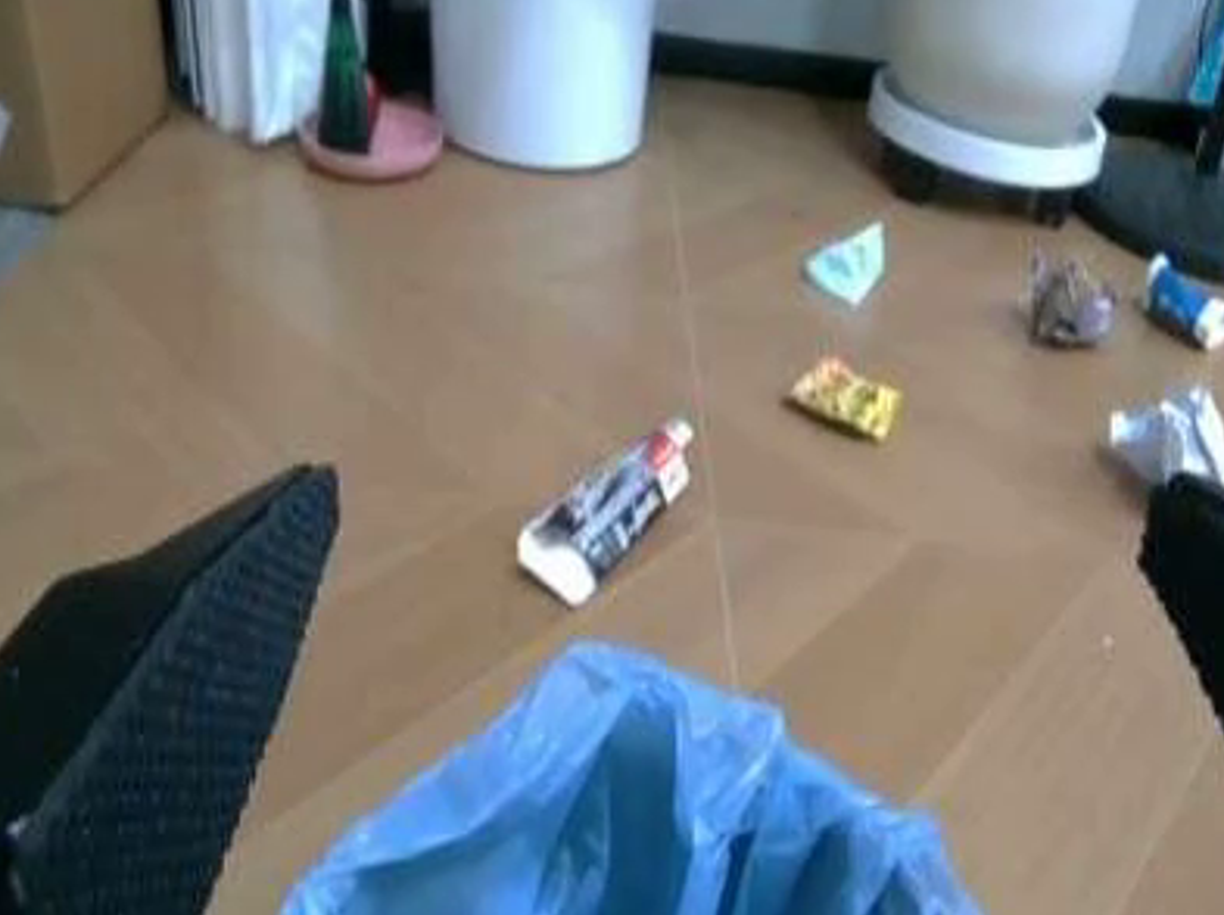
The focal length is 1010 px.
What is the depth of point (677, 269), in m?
1.356
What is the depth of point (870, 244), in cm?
137.5
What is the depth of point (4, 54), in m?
1.179
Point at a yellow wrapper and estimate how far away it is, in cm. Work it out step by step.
Location: (836, 393)
Opposite edges: (805, 376), (893, 423)
Span in the image = sqrt((893 - 805)^2 + (423 - 376)^2) = 100 px
True span: about 10.9 cm
Depth = focal length * true span / span in the image = 1010 * 10.9 / 100 = 110.1 cm
